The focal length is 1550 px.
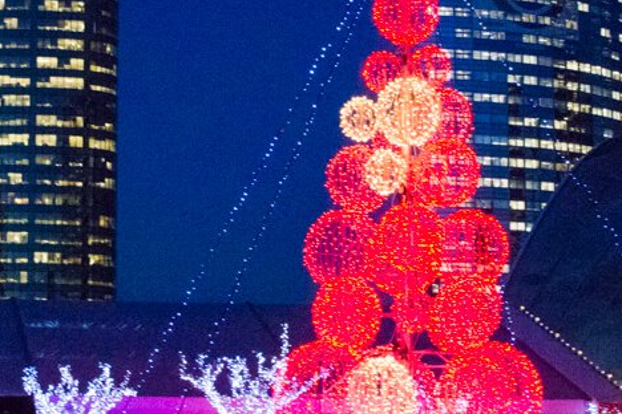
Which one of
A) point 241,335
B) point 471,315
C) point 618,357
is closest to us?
point 471,315

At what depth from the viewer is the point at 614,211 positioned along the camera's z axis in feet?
170

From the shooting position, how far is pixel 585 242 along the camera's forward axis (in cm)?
5229

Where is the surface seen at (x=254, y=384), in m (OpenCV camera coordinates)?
(-0.87, 2.73, 23.80)

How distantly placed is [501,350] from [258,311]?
8.62 m

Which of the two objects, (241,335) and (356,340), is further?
(241,335)

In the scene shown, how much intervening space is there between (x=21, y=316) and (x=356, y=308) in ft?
29.9

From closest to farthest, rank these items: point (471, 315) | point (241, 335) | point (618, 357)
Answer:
point (471, 315) → point (241, 335) → point (618, 357)

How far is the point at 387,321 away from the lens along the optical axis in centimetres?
2793

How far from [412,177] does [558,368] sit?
812 cm

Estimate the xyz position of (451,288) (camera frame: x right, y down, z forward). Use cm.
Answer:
(167, 98, 1858)

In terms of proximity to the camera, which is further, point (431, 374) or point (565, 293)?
point (565, 293)

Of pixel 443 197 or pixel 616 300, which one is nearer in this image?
pixel 443 197

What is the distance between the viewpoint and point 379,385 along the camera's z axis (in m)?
17.9

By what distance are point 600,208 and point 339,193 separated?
34569mm

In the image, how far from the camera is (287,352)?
25.4m

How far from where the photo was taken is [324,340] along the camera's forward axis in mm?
19113

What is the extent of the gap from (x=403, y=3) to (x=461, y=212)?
2.69 m

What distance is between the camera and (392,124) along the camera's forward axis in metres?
18.6

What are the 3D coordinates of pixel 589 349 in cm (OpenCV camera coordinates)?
(855, 439, 4794)

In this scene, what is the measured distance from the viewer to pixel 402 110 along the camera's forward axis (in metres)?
18.6

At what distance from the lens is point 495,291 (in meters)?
18.9

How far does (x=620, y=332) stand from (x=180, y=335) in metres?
24.9
